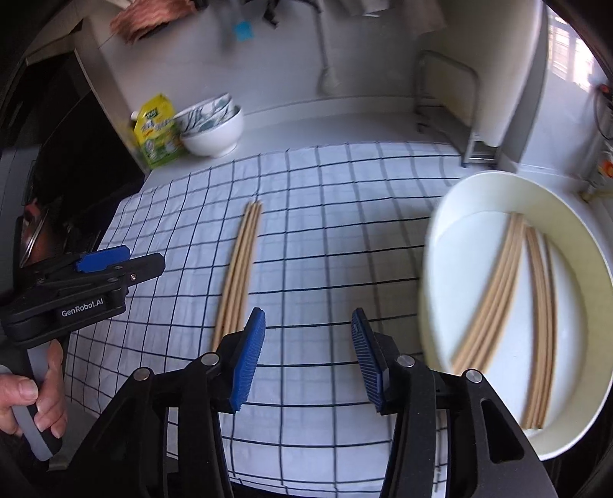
Operator: What's the distance from my viewpoint to point 375,244?
a: 10.2 inches
b: 16.6 inches
Robot: a
Operator: Between point 339,267 and point 114,292, what's the distance?
a: 5.1 inches
b: 8.2 inches
c: 13.3 inches
d: 3.1 inches
Robot: b
Operator: Can you measure point 375,244 to point 420,194?
a: 13.0 inches
b: 4.3 inches
c: 6.2 inches
d: 9.0 inches
Robot: b
Operator: Would you say point 420,194 sits under 4.9 inches away from the camera?
a: No
b: Yes
Robot: a
Operator: Can you tell if point 409,87 is closer to the camera than point 114,292?
a: Yes
b: No
Robot: b
Operator: Depth of point 188,288 from the viewer?
a: 10.6 inches
b: 2.3 inches
c: 1.0 inches
d: 4.9 inches
Robot: a
